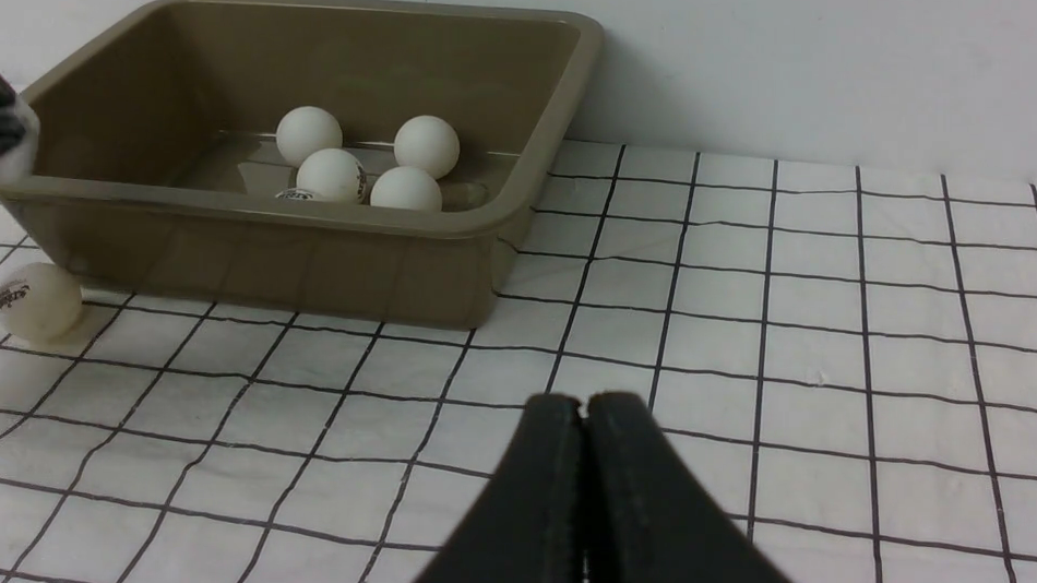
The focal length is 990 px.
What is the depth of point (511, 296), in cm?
52.4
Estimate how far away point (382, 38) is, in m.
0.614
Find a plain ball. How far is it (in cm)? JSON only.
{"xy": [426, 140], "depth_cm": 59.3}
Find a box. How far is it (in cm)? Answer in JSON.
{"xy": [150, 211], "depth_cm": 45.2}
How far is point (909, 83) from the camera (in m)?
0.572
